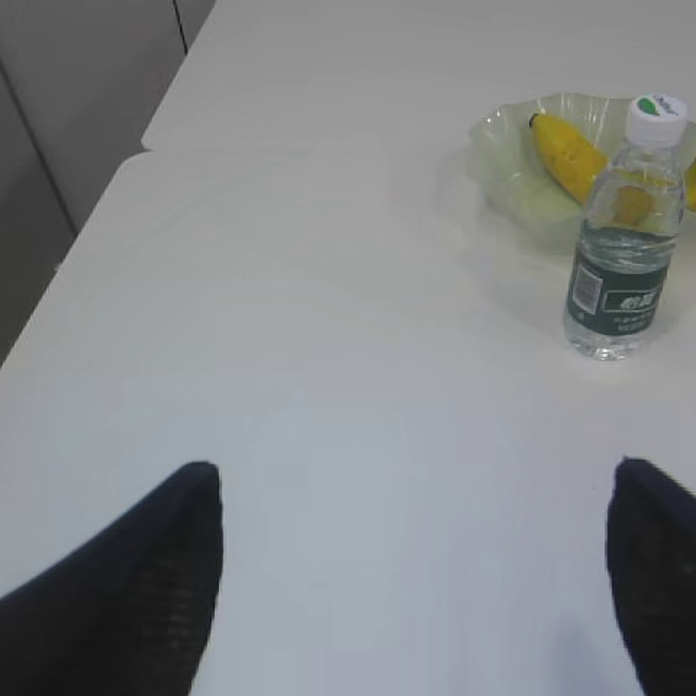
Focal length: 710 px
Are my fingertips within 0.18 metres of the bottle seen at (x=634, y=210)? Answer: No.
